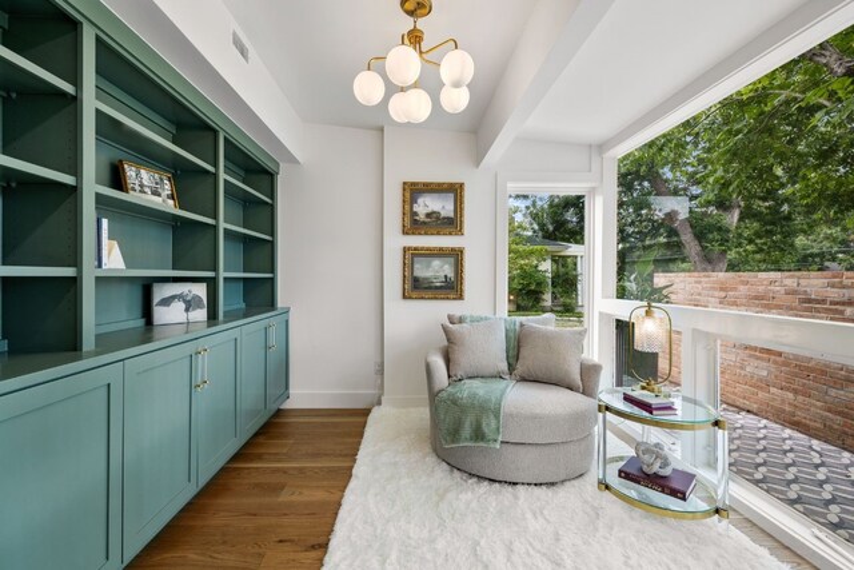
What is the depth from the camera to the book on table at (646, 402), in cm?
186.9
